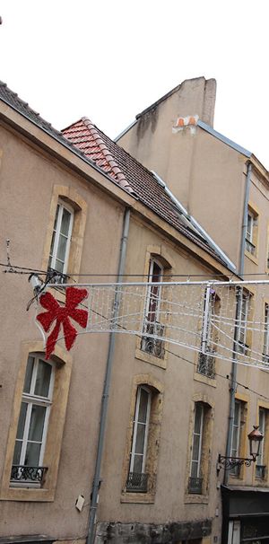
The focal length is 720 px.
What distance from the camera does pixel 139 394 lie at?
46.9ft

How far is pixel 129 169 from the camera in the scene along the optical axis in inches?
690

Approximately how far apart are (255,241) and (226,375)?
4.37 m

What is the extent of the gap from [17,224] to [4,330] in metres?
1.66

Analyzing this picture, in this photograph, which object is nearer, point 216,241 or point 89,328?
point 89,328

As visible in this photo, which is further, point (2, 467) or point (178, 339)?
point (178, 339)

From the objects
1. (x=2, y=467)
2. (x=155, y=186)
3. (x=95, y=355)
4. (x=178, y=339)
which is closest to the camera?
(x=2, y=467)

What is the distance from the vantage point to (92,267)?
42.0 ft

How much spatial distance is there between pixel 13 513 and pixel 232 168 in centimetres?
1183

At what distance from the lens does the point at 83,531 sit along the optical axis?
1207 cm

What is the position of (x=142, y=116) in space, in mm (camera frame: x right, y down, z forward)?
(232, -4728, 21906)

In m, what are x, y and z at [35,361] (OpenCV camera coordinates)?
(-1.60, 1.44, 11.62)

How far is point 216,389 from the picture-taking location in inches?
676

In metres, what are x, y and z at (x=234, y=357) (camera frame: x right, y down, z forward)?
(2.46, 2.11, 17.73)

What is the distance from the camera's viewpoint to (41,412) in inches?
460

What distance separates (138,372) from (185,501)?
3454 millimetres

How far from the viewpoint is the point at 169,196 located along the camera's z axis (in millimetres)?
19906

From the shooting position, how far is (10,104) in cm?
1073

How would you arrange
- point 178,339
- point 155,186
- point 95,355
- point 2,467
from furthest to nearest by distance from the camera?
point 155,186
point 178,339
point 95,355
point 2,467

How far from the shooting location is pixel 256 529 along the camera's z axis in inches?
746

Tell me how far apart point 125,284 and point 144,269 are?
4.88 metres

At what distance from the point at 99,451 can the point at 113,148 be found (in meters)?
8.49

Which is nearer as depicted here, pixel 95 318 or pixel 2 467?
pixel 2 467
